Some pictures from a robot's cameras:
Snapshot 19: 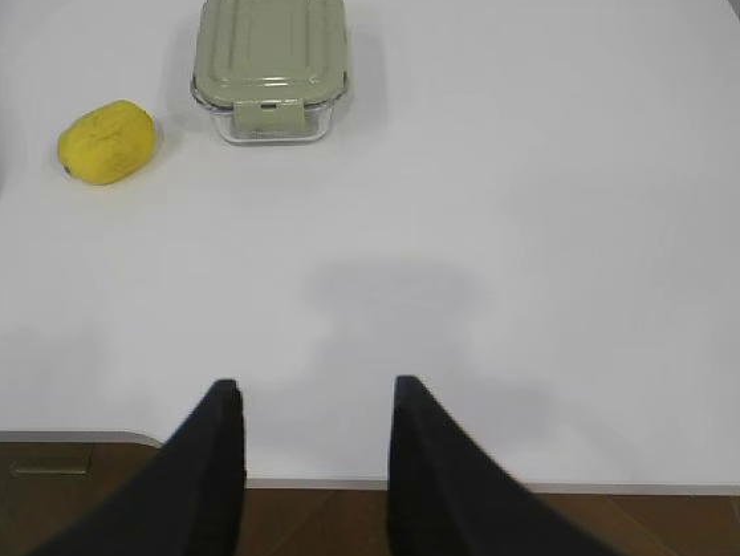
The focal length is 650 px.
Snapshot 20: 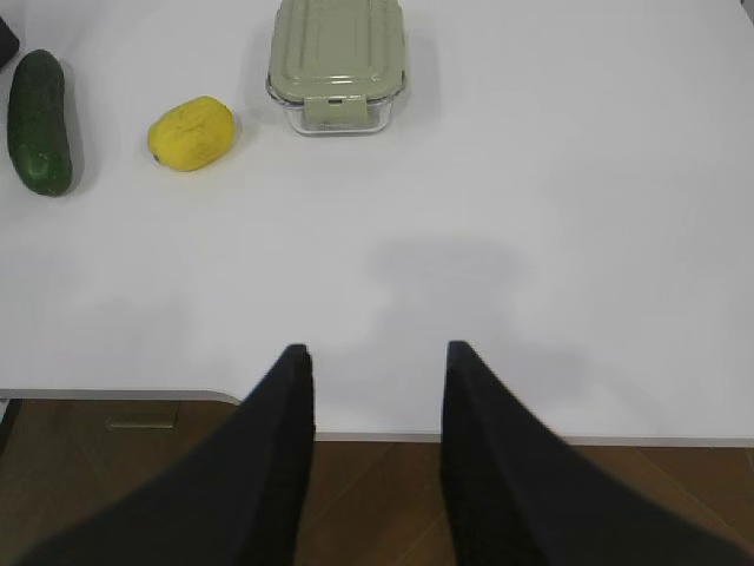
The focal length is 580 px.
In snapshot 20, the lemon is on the left.
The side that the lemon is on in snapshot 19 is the left.
